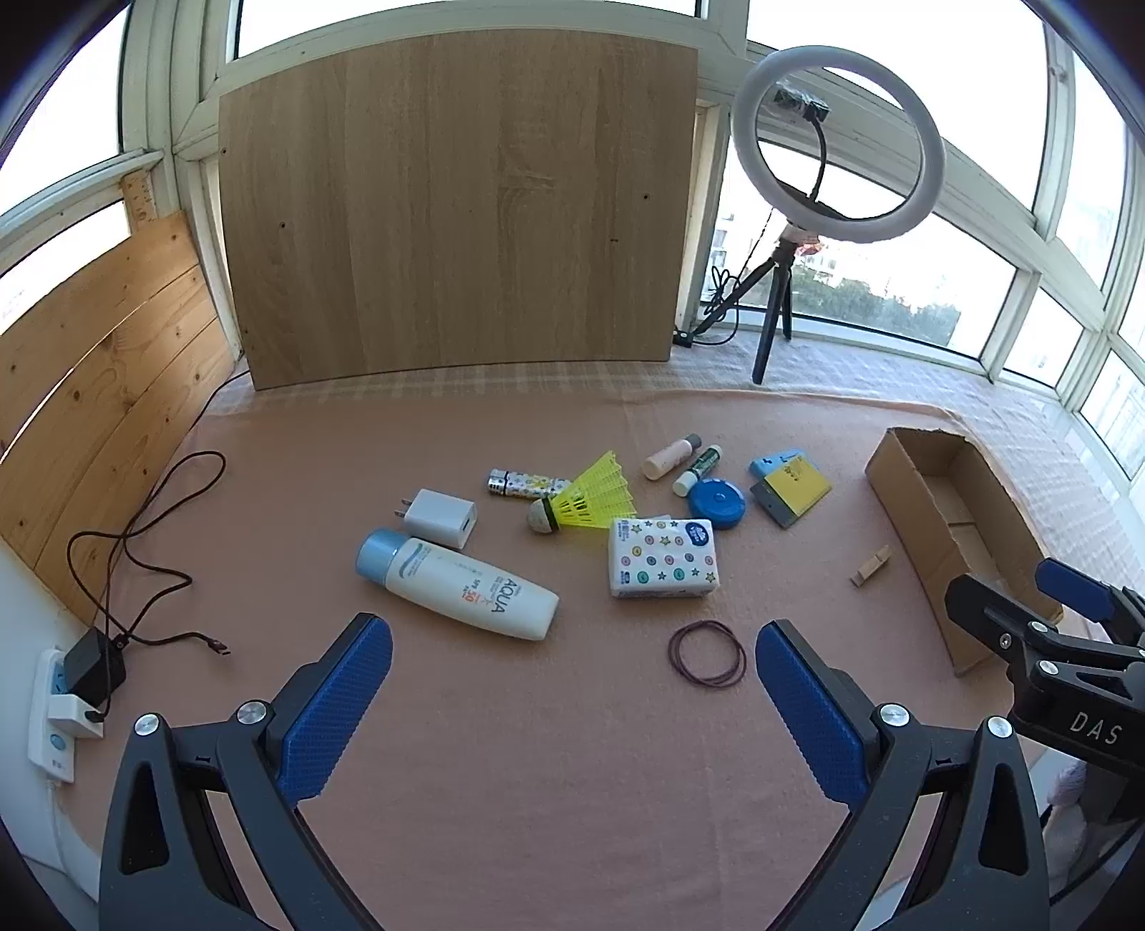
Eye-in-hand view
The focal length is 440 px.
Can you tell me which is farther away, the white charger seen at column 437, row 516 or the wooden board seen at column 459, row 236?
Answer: wooden board
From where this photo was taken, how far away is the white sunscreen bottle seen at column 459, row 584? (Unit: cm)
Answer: 28.2
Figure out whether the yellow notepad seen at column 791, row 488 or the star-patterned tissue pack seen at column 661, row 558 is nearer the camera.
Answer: star-patterned tissue pack
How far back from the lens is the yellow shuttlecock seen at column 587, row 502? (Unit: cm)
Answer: 33.0
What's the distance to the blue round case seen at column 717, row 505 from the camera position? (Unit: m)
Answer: 0.363
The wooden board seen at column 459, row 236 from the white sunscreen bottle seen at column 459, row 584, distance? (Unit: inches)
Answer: 14.5
